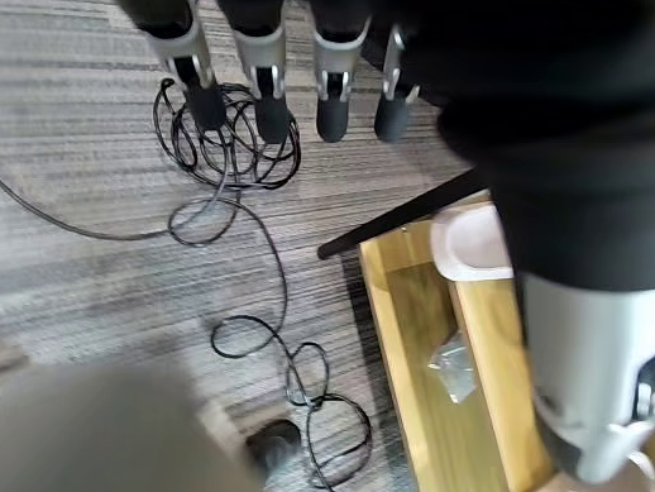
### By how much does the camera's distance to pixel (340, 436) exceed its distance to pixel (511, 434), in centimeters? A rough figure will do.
Pixel (340, 436) is farther from the camera than pixel (511, 434) by 18 cm.

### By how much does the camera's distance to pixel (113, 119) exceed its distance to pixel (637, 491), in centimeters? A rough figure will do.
Pixel (113, 119) is farther from the camera than pixel (637, 491) by 11 cm.

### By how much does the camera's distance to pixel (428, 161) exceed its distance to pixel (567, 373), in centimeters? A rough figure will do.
Pixel (428, 161) is farther from the camera than pixel (567, 373) by 63 cm.

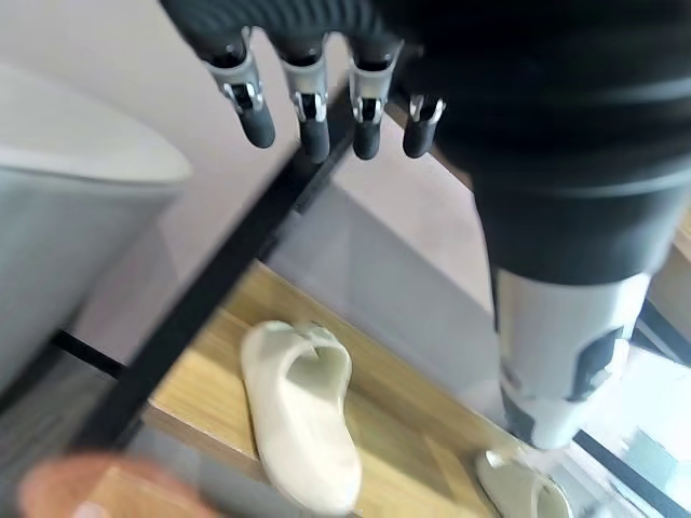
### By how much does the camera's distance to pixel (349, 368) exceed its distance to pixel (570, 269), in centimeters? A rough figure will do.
Pixel (349, 368) is farther from the camera than pixel (570, 269) by 24 cm.

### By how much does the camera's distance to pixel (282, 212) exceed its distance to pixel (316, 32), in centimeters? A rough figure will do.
Pixel (282, 212) is farther from the camera than pixel (316, 32) by 11 cm.

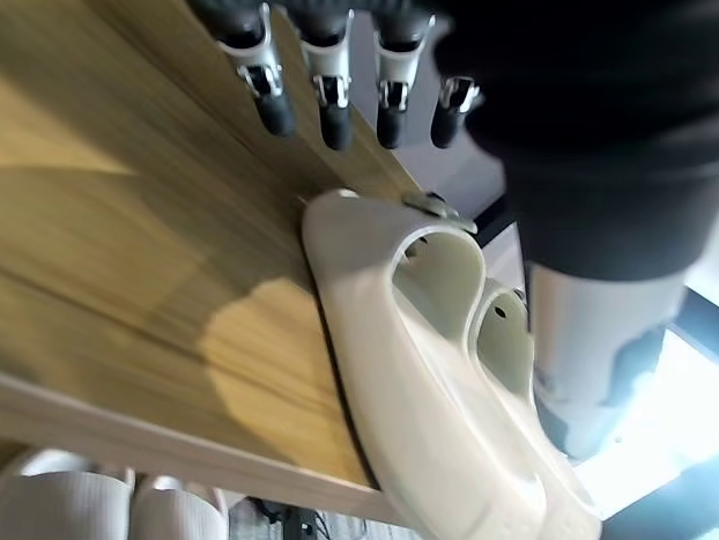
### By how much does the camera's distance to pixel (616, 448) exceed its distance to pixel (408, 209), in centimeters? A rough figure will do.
Pixel (616, 448) is farther from the camera than pixel (408, 209) by 3 cm.

